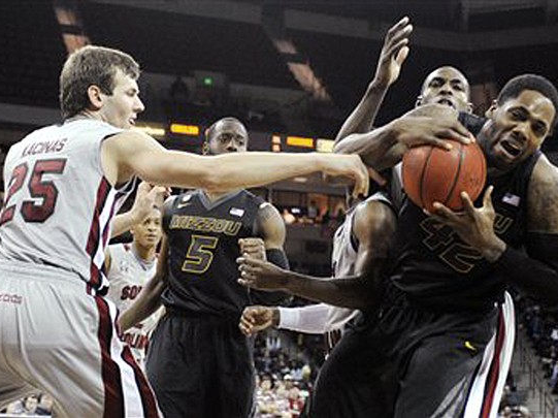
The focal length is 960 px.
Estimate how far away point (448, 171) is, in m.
3.840
